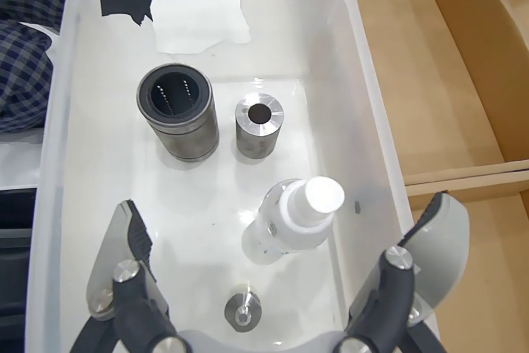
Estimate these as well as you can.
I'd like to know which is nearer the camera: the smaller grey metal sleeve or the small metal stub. The small metal stub
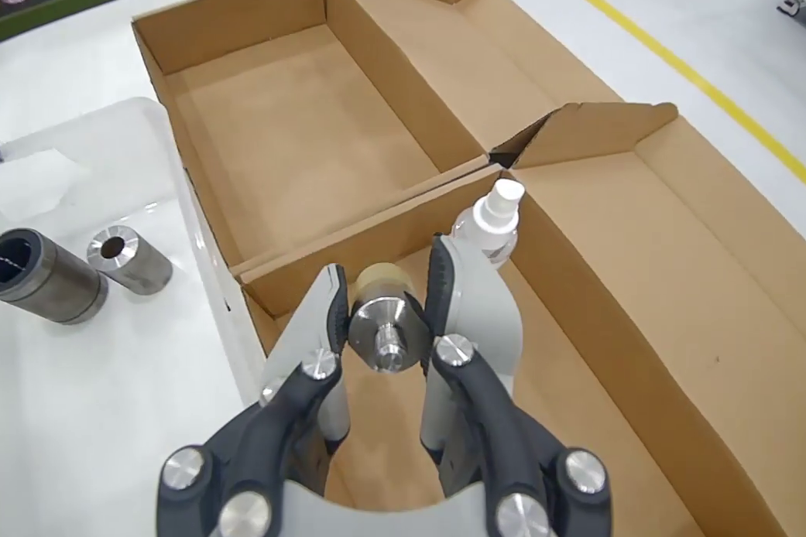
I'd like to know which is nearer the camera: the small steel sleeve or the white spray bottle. The white spray bottle
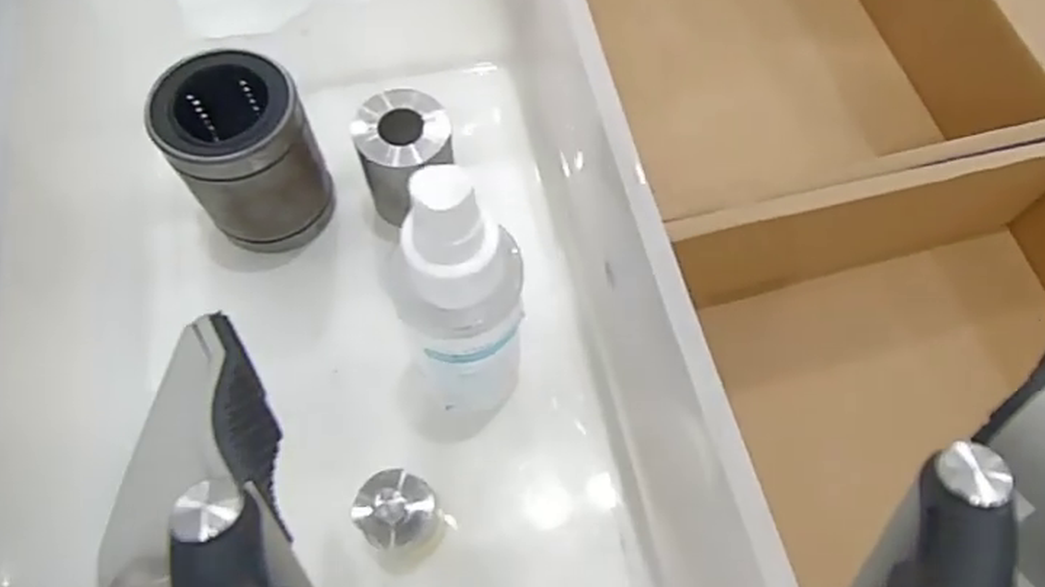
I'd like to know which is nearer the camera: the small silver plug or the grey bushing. The small silver plug
